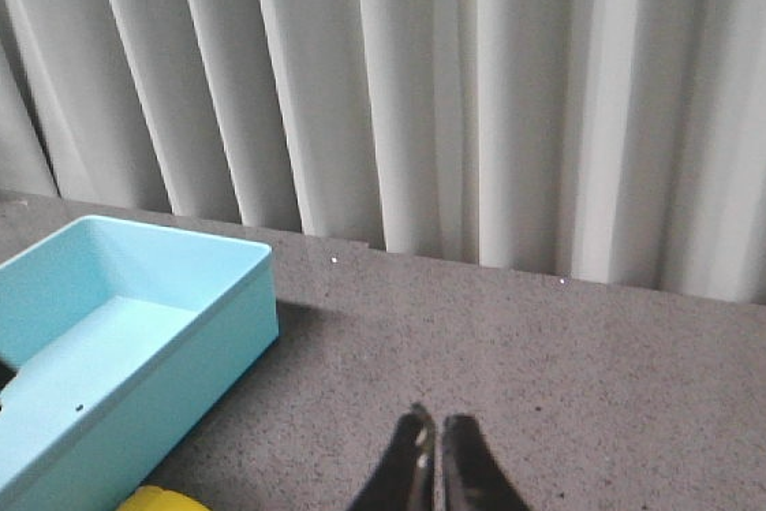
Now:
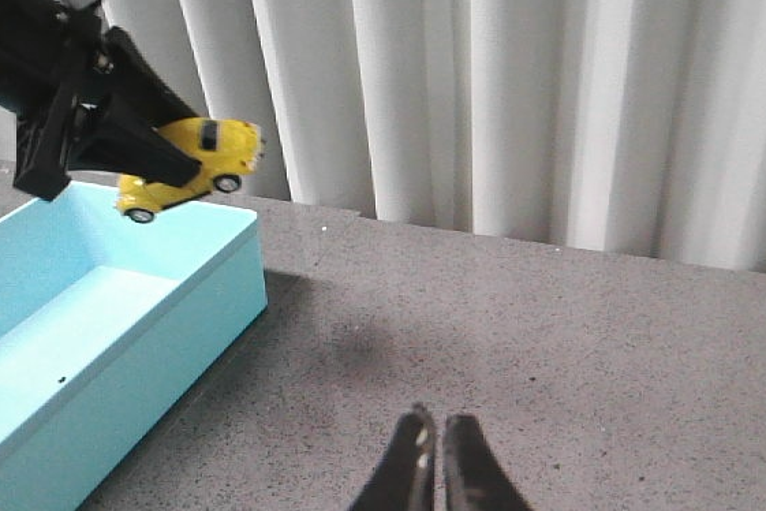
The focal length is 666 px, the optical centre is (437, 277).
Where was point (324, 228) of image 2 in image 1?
[334, 260]
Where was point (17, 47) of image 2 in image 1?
moved
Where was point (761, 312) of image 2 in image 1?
[761, 344]
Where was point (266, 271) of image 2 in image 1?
[278, 301]
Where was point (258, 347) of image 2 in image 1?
[270, 377]
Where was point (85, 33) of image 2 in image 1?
moved
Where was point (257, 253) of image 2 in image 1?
[270, 284]
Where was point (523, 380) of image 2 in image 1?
[529, 410]
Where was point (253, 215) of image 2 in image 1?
[267, 248]
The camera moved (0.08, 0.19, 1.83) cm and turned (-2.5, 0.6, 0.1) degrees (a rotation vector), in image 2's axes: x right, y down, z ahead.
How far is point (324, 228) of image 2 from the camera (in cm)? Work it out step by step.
In image 1: (334, 260)
Lens distortion: small
With the camera's turn undone = (334, 260) rotated by (2.5, -0.6, -0.1) degrees = (327, 231)
Shift in x = 327 − 324 = 3 px, too small to triangulate
Depth ≈ 78.3 cm
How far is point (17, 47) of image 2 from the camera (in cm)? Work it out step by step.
In image 1: it moved, so can't triangulate
Depth ≈ 34.8 cm
